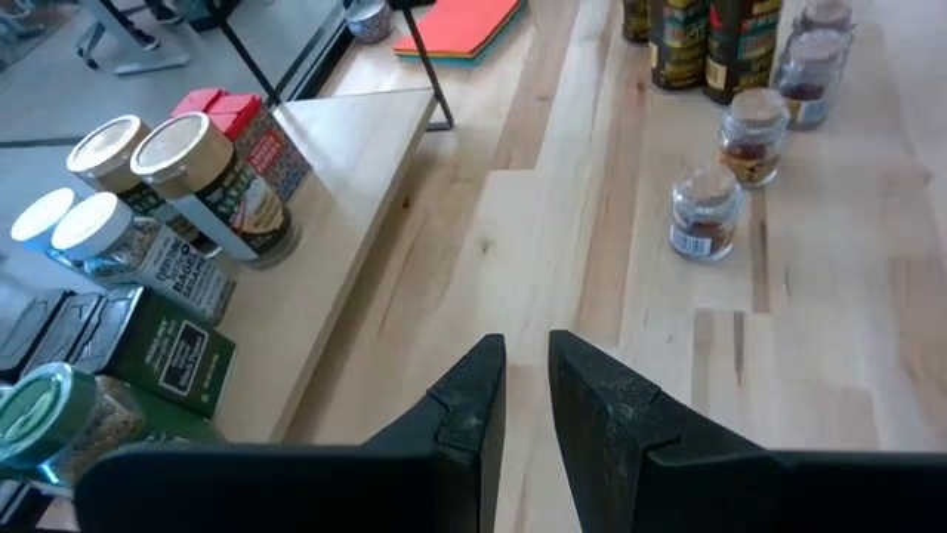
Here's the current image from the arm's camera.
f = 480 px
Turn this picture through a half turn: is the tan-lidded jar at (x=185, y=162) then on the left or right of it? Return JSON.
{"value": "right"}
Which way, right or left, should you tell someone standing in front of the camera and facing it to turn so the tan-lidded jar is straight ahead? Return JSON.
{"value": "right"}
